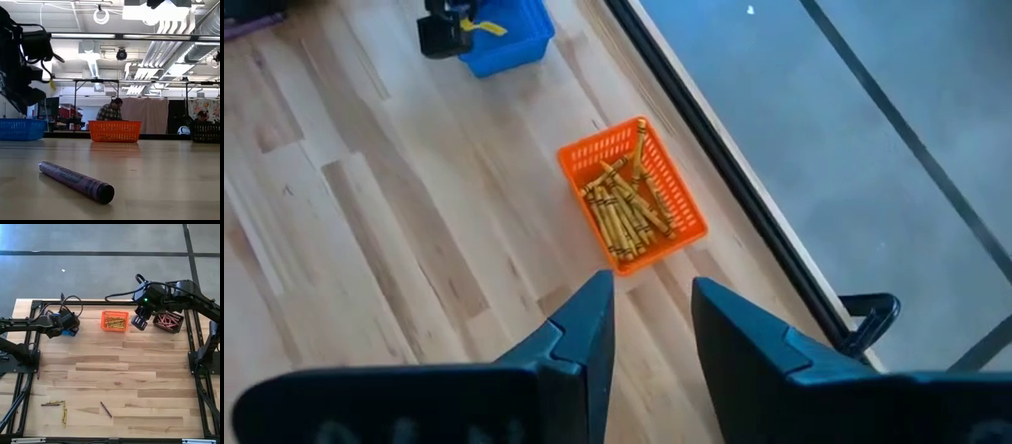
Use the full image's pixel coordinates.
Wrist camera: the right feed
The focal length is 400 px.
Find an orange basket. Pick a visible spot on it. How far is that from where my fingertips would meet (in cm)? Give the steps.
Where the fingertips would meet: pixel (662, 291), depth ≈ 10.9 cm
Orange basket: pixel (685, 203), depth ≈ 44.6 cm
Forward = object depth − fingertip depth = 44.6 − 10.9 = 33.7 cm
Right of the fingertips ≈ 5.9 cm
Down from the fingertips ≈ -4.1 cm
Straight-line distance = √(forward² + right² + down²) = √(33.7² + 5.9² + (-4.1)²) = 34.5 cm
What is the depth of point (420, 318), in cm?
41.7
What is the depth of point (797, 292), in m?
0.49
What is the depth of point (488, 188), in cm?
46.3
